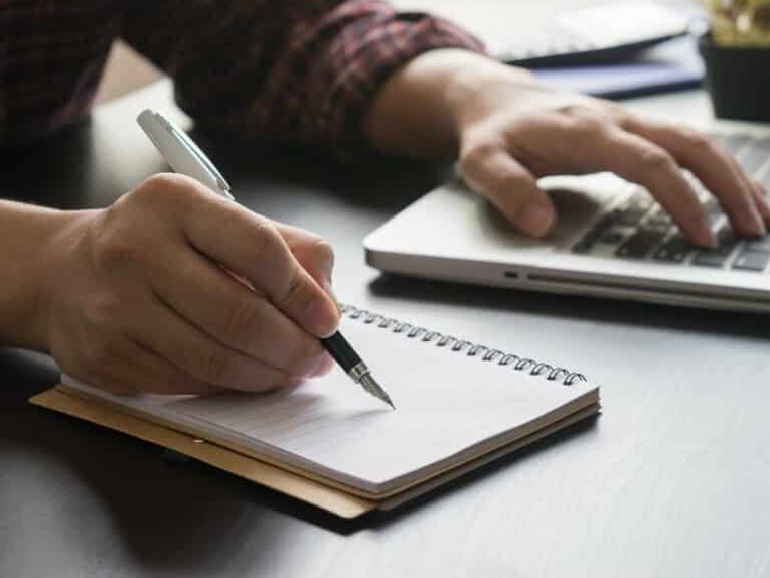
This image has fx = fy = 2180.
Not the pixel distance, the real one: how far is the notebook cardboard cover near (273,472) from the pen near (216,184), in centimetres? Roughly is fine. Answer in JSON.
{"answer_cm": 14}
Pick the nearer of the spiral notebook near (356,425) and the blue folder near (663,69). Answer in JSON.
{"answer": "spiral notebook"}
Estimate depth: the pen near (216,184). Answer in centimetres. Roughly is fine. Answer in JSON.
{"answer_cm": 83}
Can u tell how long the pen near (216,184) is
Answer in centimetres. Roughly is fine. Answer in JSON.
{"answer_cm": 15}
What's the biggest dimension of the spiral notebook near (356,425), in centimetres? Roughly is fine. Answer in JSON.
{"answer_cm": 20}
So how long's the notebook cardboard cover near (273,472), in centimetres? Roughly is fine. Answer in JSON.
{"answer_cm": 19}
